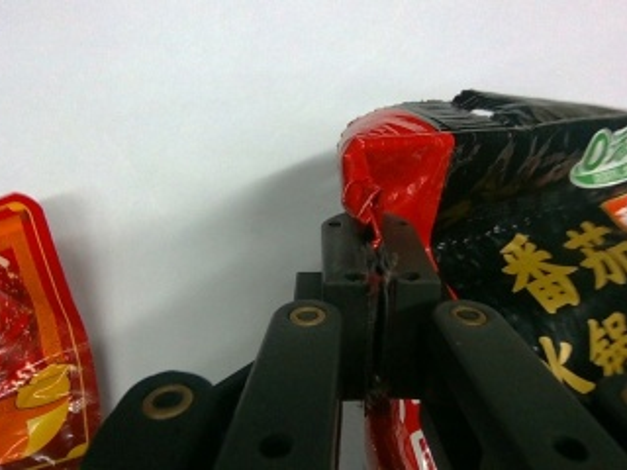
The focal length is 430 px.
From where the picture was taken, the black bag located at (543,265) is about 12 cm away.
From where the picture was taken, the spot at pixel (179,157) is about 17 cm away.
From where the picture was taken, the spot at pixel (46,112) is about 17 cm away.
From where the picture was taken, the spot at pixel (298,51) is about 19 cm away.
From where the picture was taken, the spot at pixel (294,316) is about 7 cm away.
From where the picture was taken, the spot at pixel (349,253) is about 9 cm away.
